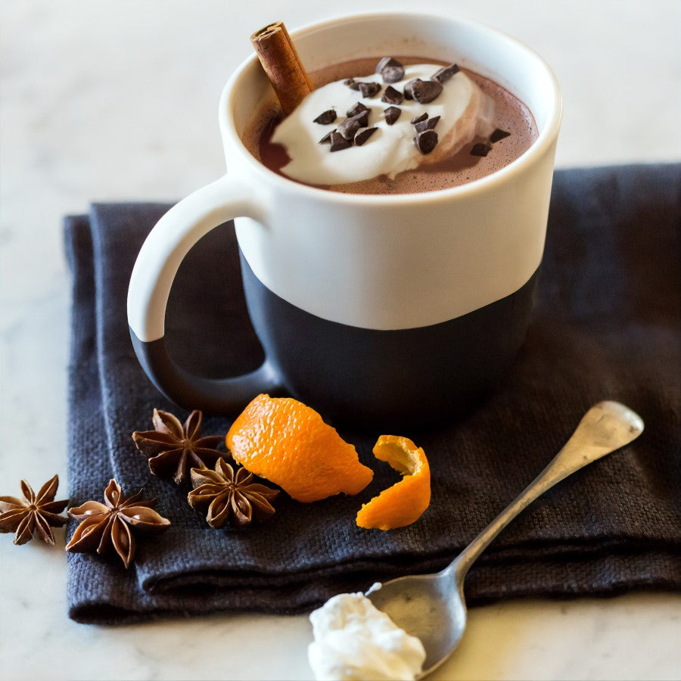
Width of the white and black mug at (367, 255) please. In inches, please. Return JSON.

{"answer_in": 5.2}

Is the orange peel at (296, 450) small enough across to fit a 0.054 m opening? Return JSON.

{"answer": true}

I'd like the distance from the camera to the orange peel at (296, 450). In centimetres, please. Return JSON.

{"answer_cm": 39.0}

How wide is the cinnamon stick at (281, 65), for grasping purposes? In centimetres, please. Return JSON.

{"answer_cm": 1.0}

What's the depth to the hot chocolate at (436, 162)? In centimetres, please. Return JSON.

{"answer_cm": 38.6}

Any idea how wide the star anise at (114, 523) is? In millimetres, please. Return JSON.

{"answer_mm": 25}

